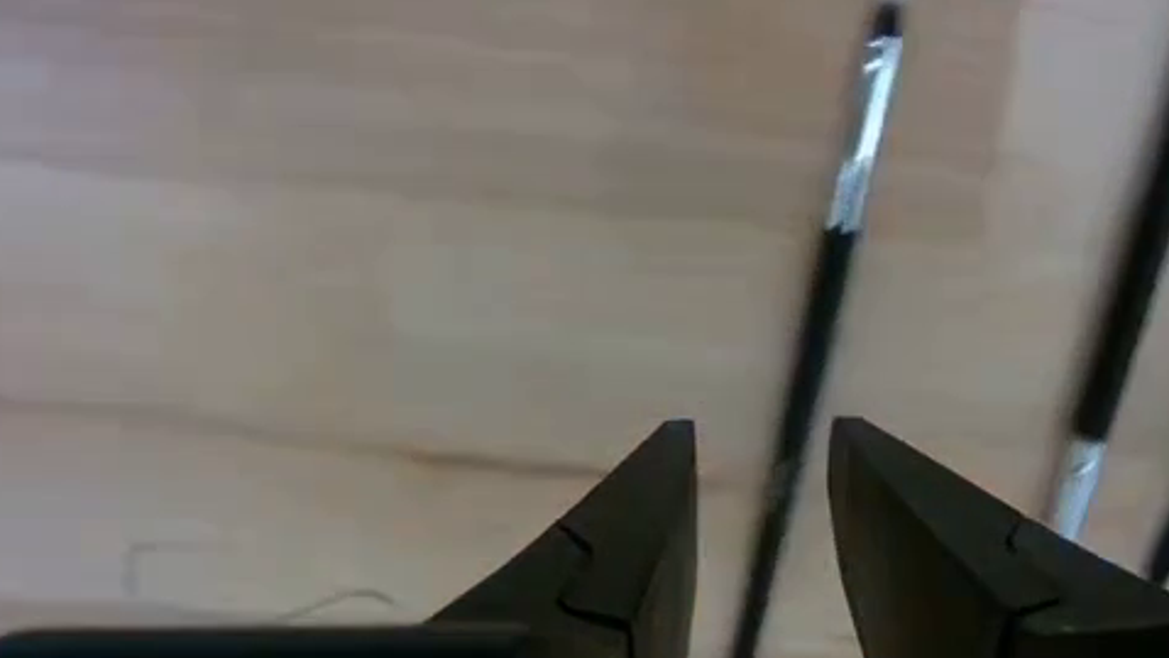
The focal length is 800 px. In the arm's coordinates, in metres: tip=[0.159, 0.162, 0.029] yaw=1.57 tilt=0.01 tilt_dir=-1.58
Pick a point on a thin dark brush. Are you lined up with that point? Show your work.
Thin dark brush: at (818, 333)
Going straight down, the gripper lands at: (761, 347)
Error right in the image ≈ 0.010 m
Error up in the image ≈ 0.003 m
Image right, in the arm's axes = (cos(yaw), sin(yaw)) = (cos(1.57), sin(1.57)) = (0.001, 1.000)
Image up, in the arm's axes = (-sin(yaw), cos(yaw)) = (-1.000, 0.001)
Move = error right * image right + error up * image up = 0.010 * (0.001, 1.000) + 0.003 * (-1.000, 0.001) = (-0.003, 0.010) m
New position = tip + move = (0.159, 0.162) + (-0.003, 0.010) = (0.156, 0.172) m
Length of the move = sqrt((-0.003)^2 + 0.010^2) = 0.010 m
Lined up (within 0.02 m)? 0.010 < 0.02, so yes
